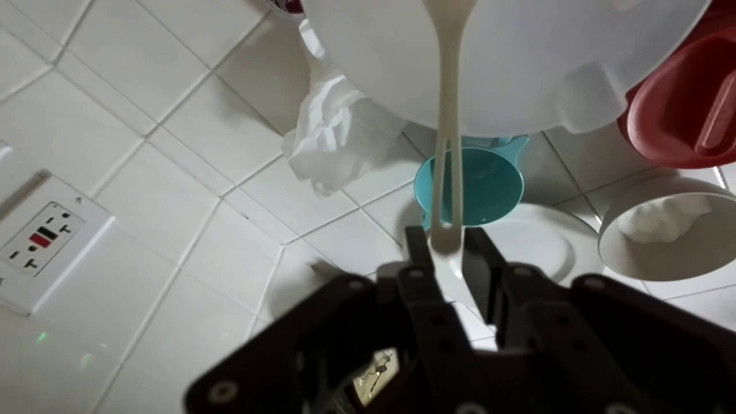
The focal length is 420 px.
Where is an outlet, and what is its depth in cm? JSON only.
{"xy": [47, 233], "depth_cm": 38.9}
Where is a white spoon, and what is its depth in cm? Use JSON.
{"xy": [451, 23], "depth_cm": 16.1}
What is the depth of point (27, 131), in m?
0.413
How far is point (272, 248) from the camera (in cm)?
58.3
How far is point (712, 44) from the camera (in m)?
0.266
